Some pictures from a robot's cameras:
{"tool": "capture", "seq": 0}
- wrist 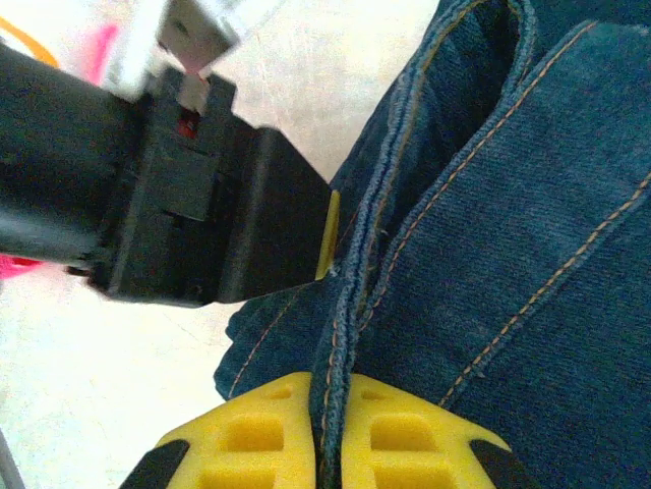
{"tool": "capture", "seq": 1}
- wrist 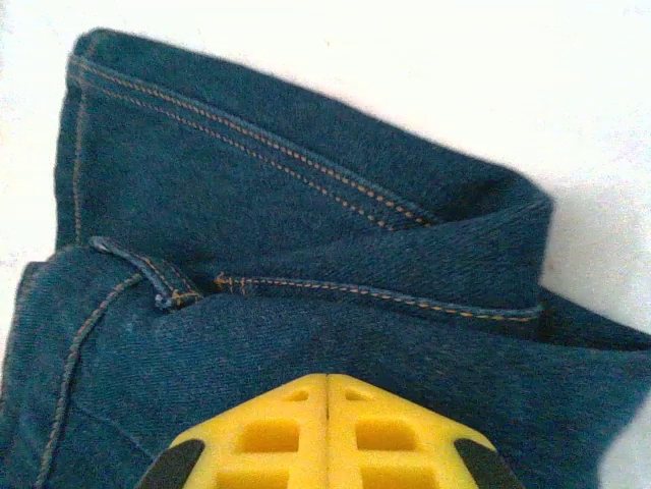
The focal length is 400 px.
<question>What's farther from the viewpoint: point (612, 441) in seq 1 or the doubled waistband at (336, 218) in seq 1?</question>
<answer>the doubled waistband at (336, 218) in seq 1</answer>
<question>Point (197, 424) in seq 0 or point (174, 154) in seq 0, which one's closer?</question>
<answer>point (197, 424) in seq 0</answer>
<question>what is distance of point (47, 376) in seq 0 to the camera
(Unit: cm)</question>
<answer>approximately 28.1 centimetres</answer>
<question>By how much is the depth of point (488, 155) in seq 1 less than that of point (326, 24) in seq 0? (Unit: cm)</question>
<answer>10.9 centimetres</answer>
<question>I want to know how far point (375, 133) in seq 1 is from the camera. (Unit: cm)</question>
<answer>approximately 12.6 centimetres</answer>
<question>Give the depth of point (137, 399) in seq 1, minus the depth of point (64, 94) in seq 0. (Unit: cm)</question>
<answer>2.5 centimetres</answer>
